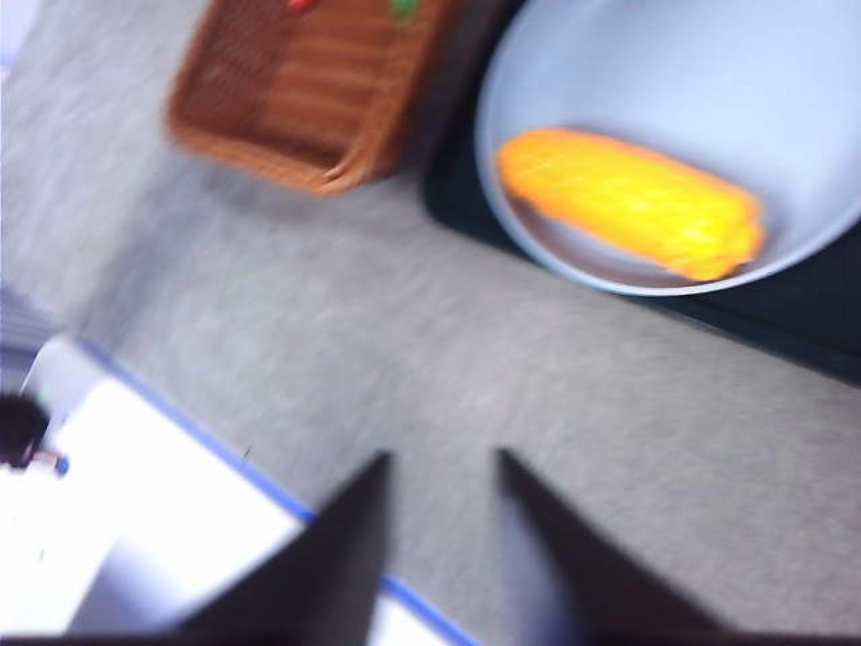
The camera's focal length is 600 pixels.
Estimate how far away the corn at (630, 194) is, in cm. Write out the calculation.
Physical size ~ 4.6 cm
Edges: (610, 247), (648, 150)
Size in pixels = sqrt((648 - 610)**2 + (247 - 150)**2) = 104 px
Depth = focal length * physical size / size in pixels = 600 * 4.6 / 104 = 26.5 cm
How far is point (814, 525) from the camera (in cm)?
25.2
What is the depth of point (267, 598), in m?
0.071
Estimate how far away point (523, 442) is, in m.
0.316
